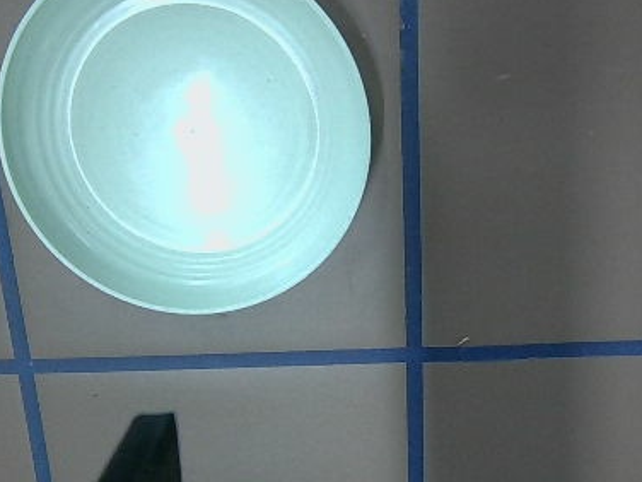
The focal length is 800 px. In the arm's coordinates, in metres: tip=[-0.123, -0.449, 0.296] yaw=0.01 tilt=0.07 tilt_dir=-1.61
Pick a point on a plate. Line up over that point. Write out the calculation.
Plate: at (181, 120)
Where the gripper would land: (394, 157)
Offset right in the image ≈ -0.116 m
Offset up in the image ≈ 0.023 m
Image right, in the arm's axes = (cos(yaw), sin(yaw)) = (cos(0.01), sin(0.01)) = (1.000, 0.010)
Image up, in the arm's axes = (-sin(yaw), cos(yaw)) = (-0.010, 1.000)
Move = offset right * image right + offset up * image up = -0.116 * (1.000, 0.010) + 0.023 * (-0.010, 1.000) = (-0.116, 0.022) m
Goal = tip + move = (-0.123, -0.449) + (-0.116, 0.022) = (-0.239, -0.427) m
Length of the move = sqrt((-0.116)^2 + 0.022^2) = 0.118 m
Lined up to begin with (within 0.02 m)? 0.118 >= 0.02, so no
